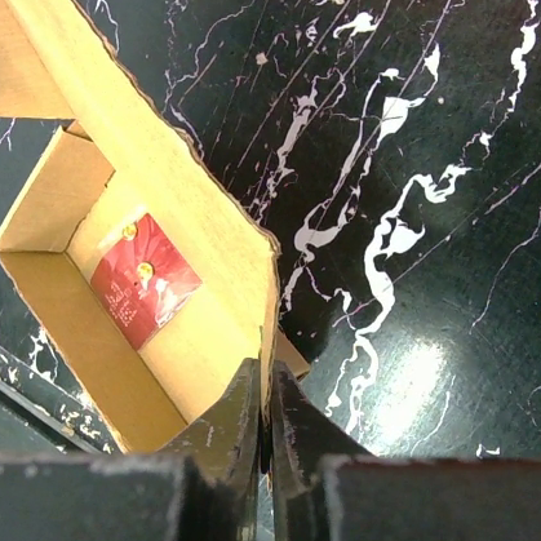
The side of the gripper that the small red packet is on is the left.
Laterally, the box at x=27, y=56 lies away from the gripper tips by 4 inches to the left.
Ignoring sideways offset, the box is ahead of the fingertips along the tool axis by 6 inches.
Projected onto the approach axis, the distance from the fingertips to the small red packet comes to 5 inches.
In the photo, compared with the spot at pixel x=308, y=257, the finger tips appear lower.
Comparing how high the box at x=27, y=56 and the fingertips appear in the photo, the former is higher.
